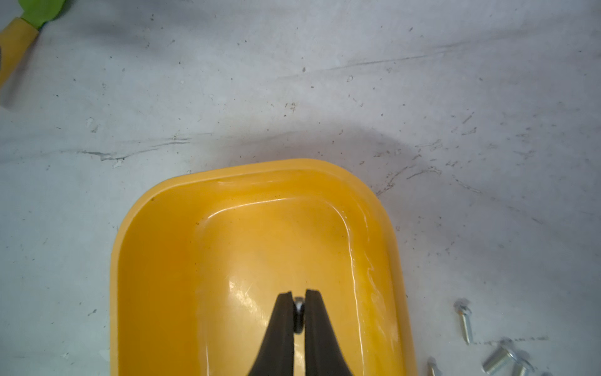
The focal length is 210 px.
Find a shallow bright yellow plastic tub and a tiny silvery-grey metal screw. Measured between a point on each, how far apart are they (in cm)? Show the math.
Shallow bright yellow plastic tub: at (236, 235), depth ≈ 18.3 cm
Tiny silvery-grey metal screw: at (504, 354), depth ≈ 15.4 cm
Gap across the image ≈ 21.7 cm
Depth gap = 18.3 − 15.4 = 2.9 cm
Straight-line distance = √(gap across the image² + depth gap²) = √(21.7² + 2.9²) = 21.9 cm
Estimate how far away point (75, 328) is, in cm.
19.7
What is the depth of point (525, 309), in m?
0.155
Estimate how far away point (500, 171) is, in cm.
16.4
